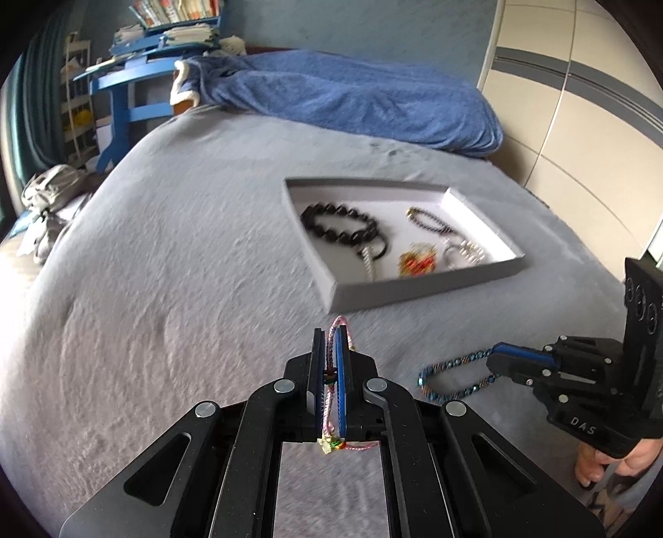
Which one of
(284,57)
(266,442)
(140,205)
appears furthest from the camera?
(284,57)

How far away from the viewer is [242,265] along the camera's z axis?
0.229 meters

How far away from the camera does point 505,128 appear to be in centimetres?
128.2

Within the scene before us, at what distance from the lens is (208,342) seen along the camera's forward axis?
0.546 ft

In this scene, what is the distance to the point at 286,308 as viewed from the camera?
204 millimetres

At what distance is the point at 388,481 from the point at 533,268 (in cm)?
44.6

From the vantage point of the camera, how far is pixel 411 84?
856mm

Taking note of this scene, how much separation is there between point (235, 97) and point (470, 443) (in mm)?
1019

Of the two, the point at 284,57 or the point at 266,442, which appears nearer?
the point at 266,442

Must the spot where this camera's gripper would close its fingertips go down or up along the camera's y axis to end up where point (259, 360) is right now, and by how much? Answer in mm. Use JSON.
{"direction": "down", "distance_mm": 25}

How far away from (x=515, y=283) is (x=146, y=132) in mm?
2079

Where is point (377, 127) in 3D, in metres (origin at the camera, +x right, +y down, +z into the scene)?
(0.174, -0.551, 0.840)

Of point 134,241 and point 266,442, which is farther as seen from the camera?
point 134,241

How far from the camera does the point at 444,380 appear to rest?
17.6 cm

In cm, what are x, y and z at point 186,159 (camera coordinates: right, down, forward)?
(-26.8, -21.2, 38.3)

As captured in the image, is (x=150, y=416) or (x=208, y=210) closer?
(x=150, y=416)

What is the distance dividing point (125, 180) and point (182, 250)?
24.1 centimetres

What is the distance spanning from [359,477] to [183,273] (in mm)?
214

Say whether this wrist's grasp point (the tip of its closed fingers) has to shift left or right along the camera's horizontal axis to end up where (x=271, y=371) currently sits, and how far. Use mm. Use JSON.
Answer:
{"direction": "left", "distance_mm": 41}

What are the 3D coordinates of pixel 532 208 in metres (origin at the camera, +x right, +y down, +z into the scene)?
(0.652, -0.211, 0.619)

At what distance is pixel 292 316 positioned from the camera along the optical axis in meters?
0.199

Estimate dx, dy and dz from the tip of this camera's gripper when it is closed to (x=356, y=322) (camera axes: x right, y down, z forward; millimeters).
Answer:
(21, 5, 76)

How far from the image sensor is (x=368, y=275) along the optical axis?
0.813 ft

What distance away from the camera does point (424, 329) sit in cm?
21.2

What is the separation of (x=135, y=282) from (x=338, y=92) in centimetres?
92.9

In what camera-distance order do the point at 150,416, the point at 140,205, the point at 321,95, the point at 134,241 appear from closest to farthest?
the point at 150,416
the point at 134,241
the point at 140,205
the point at 321,95

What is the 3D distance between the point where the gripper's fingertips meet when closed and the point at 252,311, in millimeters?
90
